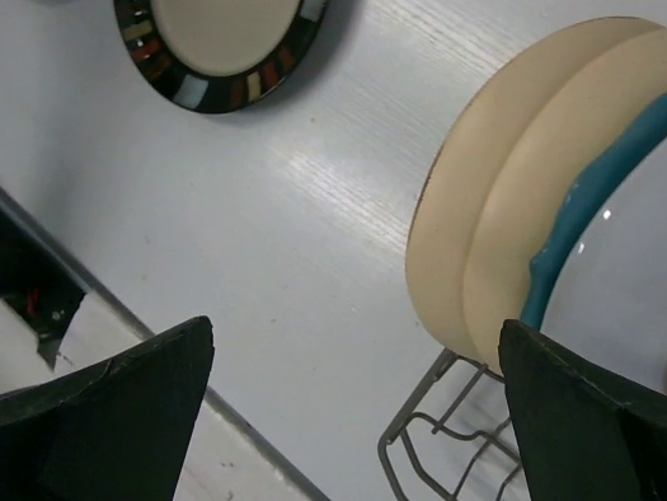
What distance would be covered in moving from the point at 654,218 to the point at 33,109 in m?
0.613

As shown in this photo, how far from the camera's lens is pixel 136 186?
514 mm

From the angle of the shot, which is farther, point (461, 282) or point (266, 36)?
point (266, 36)

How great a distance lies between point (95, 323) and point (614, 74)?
0.549m

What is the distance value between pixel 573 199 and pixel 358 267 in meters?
0.233

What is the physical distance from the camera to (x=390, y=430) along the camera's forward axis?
1.025 feet

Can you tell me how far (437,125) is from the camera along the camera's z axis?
0.361 m

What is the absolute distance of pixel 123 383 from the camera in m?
0.099

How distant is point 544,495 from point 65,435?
0.310 ft

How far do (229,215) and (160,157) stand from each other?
9.6cm

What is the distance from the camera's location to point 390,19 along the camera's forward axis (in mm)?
368

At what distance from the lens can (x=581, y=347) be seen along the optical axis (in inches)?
7.90

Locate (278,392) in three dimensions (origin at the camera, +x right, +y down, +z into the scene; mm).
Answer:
(-50, 132, 466)

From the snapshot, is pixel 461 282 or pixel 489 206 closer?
pixel 489 206

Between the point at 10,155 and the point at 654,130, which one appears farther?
the point at 10,155

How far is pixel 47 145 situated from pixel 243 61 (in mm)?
283

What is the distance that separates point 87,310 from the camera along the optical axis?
0.569 meters

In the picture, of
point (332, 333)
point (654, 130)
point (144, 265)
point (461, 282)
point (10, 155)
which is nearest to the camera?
point (654, 130)

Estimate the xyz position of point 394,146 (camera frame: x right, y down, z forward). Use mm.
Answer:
(47, -79, 380)

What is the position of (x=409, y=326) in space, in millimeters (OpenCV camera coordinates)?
(61, 60, 393)

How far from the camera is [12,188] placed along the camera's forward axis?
614 mm

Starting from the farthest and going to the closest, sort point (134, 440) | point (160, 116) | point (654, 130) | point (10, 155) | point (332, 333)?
1. point (10, 155)
2. point (160, 116)
3. point (332, 333)
4. point (654, 130)
5. point (134, 440)

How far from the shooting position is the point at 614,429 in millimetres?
73
